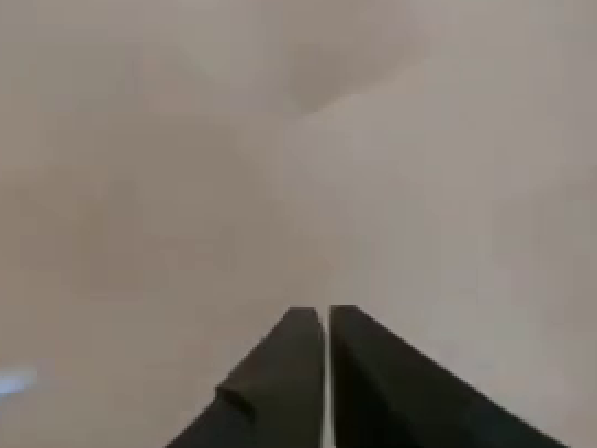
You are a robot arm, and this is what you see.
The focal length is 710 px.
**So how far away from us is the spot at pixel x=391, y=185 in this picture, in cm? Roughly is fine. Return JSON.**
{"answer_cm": 21}

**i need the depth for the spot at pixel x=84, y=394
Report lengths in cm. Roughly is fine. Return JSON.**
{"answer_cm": 21}

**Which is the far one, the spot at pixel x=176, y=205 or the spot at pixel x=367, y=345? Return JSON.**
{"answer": "spot at pixel x=176, y=205"}

